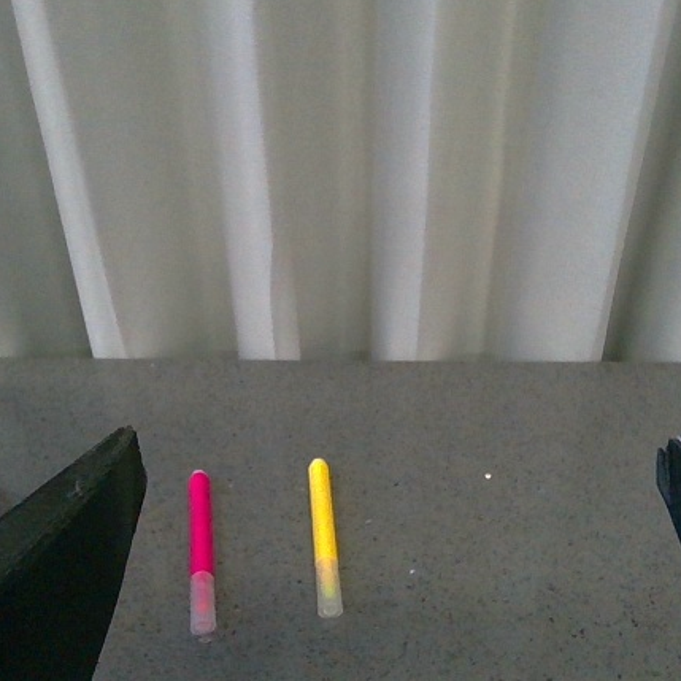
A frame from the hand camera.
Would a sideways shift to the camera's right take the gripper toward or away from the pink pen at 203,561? away from
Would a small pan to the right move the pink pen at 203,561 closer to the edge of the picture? yes
